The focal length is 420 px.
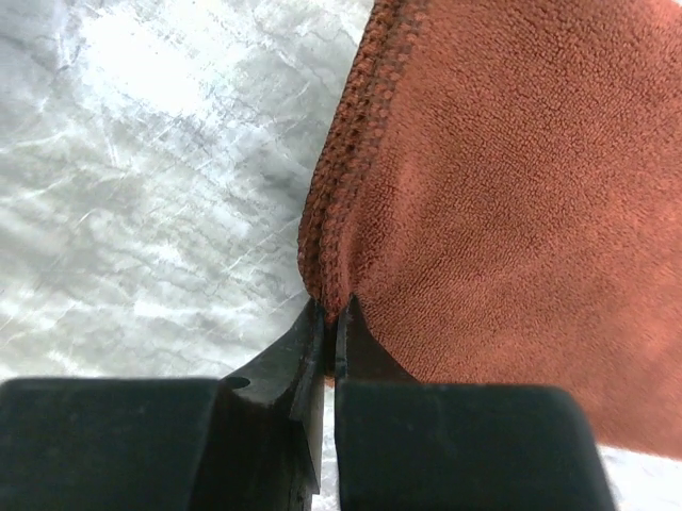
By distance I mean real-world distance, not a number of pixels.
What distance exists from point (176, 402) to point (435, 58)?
11.1 cm

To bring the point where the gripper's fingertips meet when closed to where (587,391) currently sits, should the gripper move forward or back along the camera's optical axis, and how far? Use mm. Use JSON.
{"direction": "forward", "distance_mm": 33}

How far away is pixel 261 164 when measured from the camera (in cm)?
12.7

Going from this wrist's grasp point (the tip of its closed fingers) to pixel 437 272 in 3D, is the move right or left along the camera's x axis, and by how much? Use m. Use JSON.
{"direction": "right", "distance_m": 0.036}

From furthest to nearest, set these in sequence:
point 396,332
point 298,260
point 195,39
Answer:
point 396,332, point 298,260, point 195,39

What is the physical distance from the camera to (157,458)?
0.030 meters

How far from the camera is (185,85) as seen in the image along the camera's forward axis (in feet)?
0.374

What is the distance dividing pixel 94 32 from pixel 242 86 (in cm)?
3.8

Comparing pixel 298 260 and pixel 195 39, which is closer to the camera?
pixel 195 39

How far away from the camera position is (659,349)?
0.574 feet

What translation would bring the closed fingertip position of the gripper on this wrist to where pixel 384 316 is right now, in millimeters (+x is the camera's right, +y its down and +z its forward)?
(18, 4, 2)

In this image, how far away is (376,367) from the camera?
84mm

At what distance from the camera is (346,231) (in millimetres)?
128

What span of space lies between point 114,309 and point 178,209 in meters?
0.046

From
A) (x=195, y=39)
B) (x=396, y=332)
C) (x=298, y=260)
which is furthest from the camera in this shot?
(x=396, y=332)

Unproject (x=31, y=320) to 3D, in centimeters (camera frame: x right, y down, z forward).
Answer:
(-10.9, 2.3, 14.2)

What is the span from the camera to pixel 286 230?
13.9 cm

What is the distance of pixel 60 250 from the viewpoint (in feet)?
0.431

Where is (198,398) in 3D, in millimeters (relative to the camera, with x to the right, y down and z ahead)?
(-12, 12, 33)

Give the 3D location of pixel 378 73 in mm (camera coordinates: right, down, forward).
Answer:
(8, -48, 113)

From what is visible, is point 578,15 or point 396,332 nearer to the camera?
point 578,15

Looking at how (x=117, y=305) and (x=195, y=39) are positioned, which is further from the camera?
(x=117, y=305)

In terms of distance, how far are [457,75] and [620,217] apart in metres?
0.077

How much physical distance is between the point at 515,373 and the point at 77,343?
0.550ft

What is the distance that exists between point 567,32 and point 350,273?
93mm

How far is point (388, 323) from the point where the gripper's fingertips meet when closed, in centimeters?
2.1

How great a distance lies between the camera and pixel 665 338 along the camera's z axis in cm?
17.2
